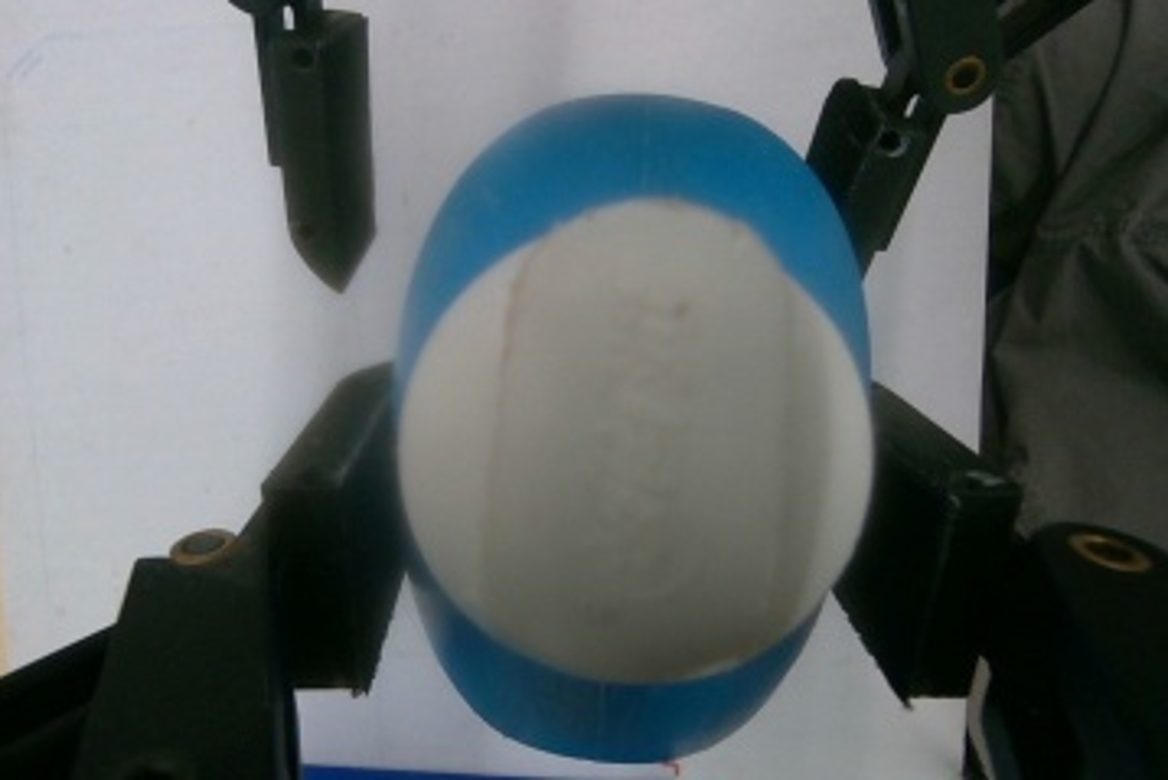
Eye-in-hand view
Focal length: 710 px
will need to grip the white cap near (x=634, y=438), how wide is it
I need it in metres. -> 0.043 metres
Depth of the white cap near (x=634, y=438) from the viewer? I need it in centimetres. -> 6.5 centimetres
